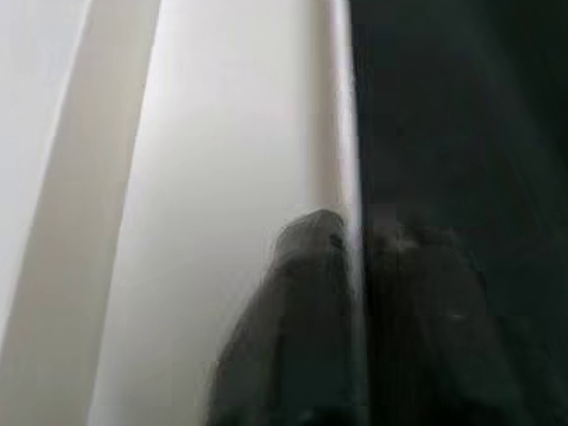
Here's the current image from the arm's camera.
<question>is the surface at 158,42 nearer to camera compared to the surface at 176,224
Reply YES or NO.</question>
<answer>NO.</answer>
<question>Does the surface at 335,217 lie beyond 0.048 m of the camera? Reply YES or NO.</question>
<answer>YES.</answer>
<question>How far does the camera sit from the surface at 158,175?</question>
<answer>0.138 m.</answer>
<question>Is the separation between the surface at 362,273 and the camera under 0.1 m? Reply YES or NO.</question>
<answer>YES.</answer>
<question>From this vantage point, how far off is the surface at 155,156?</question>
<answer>0.141 m.</answer>
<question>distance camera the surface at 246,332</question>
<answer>0.068 m.</answer>
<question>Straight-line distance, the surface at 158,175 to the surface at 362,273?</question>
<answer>0.071 m.</answer>
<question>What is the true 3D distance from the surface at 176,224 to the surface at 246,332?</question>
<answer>0.065 m.</answer>
